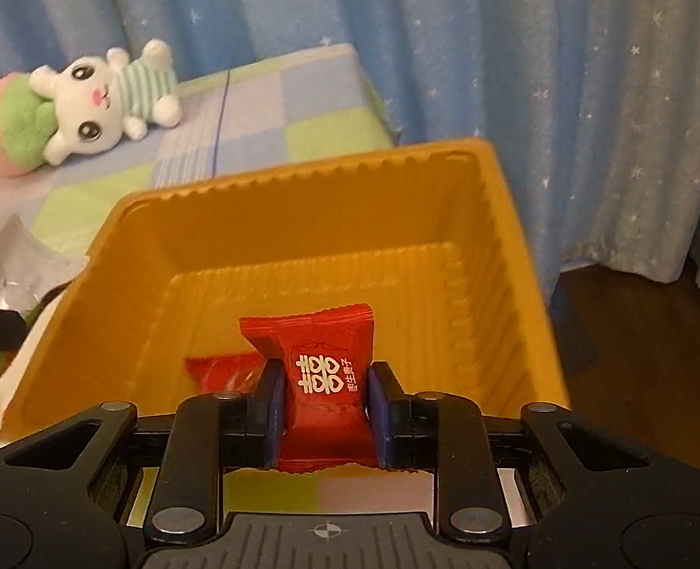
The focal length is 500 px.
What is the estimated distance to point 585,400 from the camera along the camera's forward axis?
40.03 inches

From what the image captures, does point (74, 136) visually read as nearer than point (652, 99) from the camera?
Yes

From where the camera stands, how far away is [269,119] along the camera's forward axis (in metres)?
0.53

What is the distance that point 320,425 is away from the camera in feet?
0.41

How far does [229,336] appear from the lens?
32.4 cm

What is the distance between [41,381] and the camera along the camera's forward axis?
0.24 metres

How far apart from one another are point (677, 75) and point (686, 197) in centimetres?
29.1

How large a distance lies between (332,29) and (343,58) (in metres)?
0.10

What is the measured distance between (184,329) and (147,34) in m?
0.56

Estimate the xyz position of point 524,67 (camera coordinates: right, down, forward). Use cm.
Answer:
(29.1, -35.2, 74.9)

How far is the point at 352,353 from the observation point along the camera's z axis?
13.9 cm

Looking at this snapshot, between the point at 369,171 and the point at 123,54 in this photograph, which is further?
the point at 123,54

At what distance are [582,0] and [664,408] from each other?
85.4 cm

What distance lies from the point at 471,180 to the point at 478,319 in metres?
0.09

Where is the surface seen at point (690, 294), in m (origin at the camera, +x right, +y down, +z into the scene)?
(0.904, 0.040, 1.133)

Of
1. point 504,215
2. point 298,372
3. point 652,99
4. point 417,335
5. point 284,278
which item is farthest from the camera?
point 652,99

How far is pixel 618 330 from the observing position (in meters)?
1.12

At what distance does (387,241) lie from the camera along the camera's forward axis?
34.7cm

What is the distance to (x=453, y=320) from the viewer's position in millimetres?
298

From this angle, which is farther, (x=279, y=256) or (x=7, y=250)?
(x=279, y=256)

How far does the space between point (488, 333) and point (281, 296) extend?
14.4 centimetres

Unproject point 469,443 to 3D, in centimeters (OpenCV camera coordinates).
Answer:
(2.0, 2.6, 7.9)

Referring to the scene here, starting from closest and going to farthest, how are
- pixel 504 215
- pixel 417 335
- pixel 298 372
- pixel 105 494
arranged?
pixel 105 494 → pixel 298 372 → pixel 504 215 → pixel 417 335
